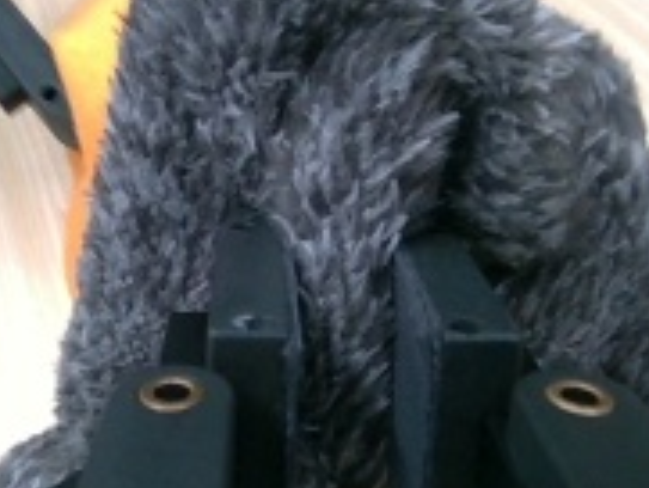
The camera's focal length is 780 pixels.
Pixel column 310, row 303 has a depth from the camera of 8.8 cm.
Checking pixel column 313, row 479 against pixel column 59, row 292, the one with less depth is pixel column 313, row 479.
From the lens, pixel column 148, row 5 is about 8.2 cm away.
Measured in 3D, the distance from pixel column 148, row 5 to pixel column 310, row 303 is 3.7 cm.
Pixel column 177, row 238 lies at roughly 9.0 cm from the camera.
The photo places pixel column 643, row 188 at a depth of 9.9 cm.
The estimated depth of pixel column 274, row 281 from the camera is 8.1 cm.
